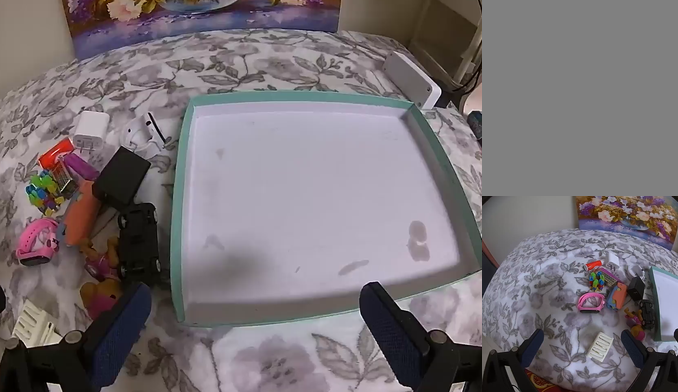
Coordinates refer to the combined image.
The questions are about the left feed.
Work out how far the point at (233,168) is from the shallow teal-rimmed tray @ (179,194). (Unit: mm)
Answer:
61 mm
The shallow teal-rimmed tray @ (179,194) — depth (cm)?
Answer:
20.8 cm
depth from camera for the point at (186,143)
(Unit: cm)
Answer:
23.7 cm
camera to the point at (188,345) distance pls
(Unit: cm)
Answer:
16.4 cm
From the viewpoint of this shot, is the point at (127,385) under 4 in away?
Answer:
nope
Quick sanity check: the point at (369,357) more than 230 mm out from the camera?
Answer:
nope
